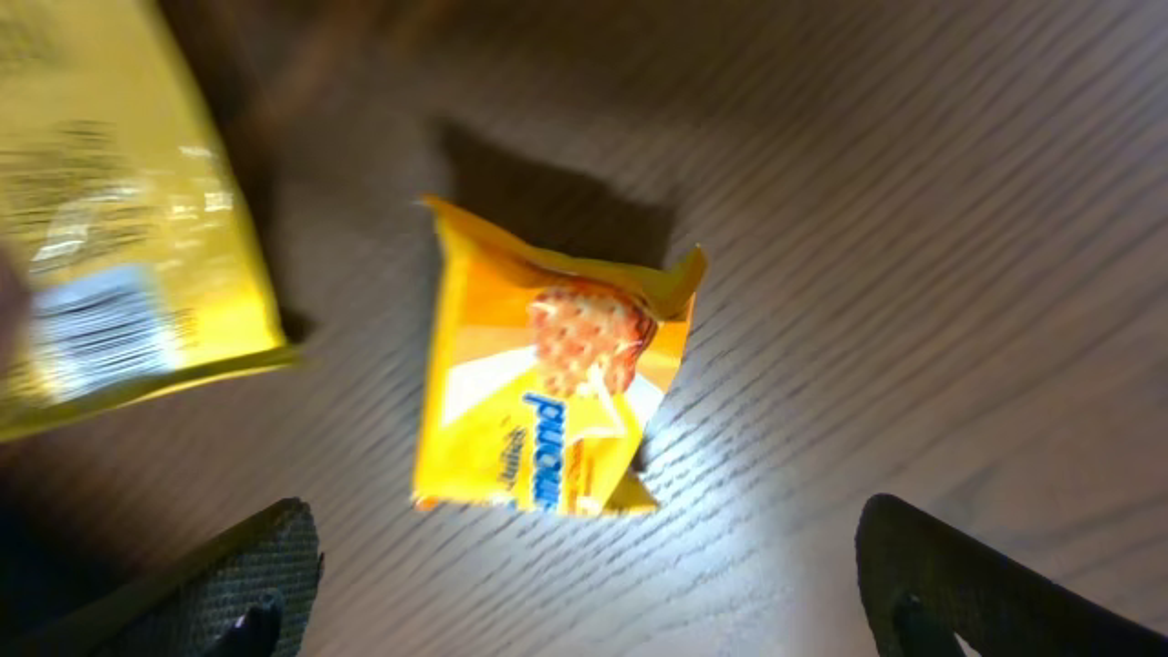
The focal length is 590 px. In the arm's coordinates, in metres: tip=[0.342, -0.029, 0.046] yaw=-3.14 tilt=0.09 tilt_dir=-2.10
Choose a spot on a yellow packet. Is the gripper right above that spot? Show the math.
Yellow packet: pixel (561, 329)
Where the gripper would land: (571, 435)
Offset right in the picture ~ -0.003 m
Offset up in the picture ~ 0.025 m
Picture right, in the arm's axes = (cos(yaw), sin(yaw)) = (cos(-3.14), sin(-3.14)) = (-1.000, -0.002)
Picture up, in the arm's axes = (-sin(yaw), cos(yaw)) = (0.002, -1.000)
Move = offset right * picture right + offset up * picture up = -0.003 * (-1.000, -0.002) + 0.025 * (0.002, -1.000) = (0.003, -0.025) m
Target = tip + move = (0.342, -0.029) + (0.003, -0.025) = (0.345, -0.054) m
Distance to move = sqrt(0.003**2 + (-0.025)**2) = 0.025 m
Lined up (within 0.02 m)? 0.025 >= 0.02, so no
